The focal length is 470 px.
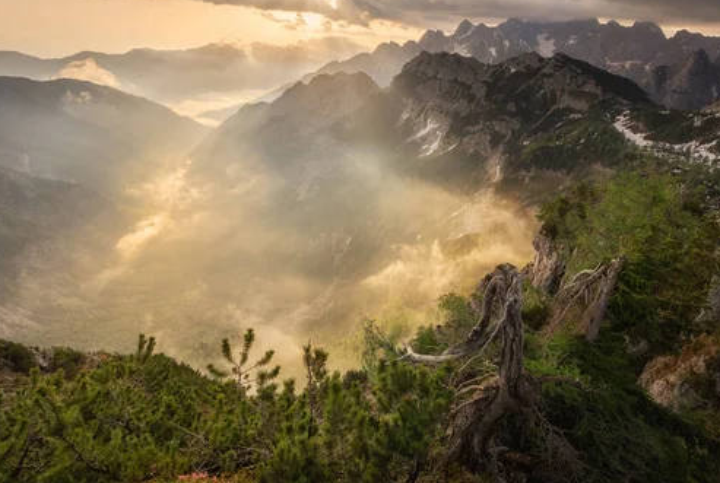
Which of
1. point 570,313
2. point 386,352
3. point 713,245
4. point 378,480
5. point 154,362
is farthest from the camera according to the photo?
point 713,245

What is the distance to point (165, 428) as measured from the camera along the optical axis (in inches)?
738

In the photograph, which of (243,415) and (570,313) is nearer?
(243,415)

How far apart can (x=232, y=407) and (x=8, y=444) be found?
581 centimetres

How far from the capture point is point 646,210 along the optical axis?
38.0 metres

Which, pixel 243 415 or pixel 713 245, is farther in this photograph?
pixel 713 245

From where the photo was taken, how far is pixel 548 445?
13.8 m

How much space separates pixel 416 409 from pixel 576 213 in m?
47.0

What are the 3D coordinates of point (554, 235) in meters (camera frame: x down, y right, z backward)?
(-0.77, 25.68, -60.13)

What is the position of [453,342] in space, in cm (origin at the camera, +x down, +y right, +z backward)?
(392, 367, -1809)

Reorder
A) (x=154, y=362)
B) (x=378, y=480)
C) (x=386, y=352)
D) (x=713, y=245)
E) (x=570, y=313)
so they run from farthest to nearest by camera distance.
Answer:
(x=713, y=245) → (x=154, y=362) → (x=570, y=313) → (x=386, y=352) → (x=378, y=480)

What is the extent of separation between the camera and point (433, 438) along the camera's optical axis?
11.3m

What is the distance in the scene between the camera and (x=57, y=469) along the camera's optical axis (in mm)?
13301

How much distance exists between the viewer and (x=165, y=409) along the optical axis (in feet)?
63.5

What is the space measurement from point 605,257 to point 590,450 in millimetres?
14804

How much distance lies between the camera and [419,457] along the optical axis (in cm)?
1128

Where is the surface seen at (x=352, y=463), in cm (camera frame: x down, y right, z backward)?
(544, -16, -1160)

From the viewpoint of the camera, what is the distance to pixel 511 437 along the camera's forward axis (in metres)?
15.1

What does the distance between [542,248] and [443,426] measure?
203 feet

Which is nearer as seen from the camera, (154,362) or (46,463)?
(46,463)

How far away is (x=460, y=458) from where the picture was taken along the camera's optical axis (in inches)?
565

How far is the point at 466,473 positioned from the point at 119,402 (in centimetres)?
1291

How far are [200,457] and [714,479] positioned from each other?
68.2ft
